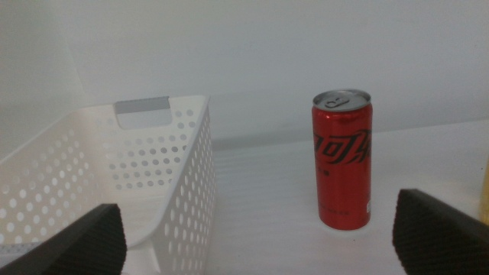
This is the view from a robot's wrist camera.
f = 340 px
Order the white perforated basket at (94, 163) and the slim red soda can at (341, 109) by distance to the camera: which is closest?
Answer:
The slim red soda can
From the image, estimate how long the slim red soda can at (341, 109) really is. Roughly is fine.
Answer:
Approx. 150 mm
How far do you reckon the white perforated basket at (94, 163) is from the slim red soda can at (341, 109)? Roughly is fine.
Answer:
Approx. 332 mm
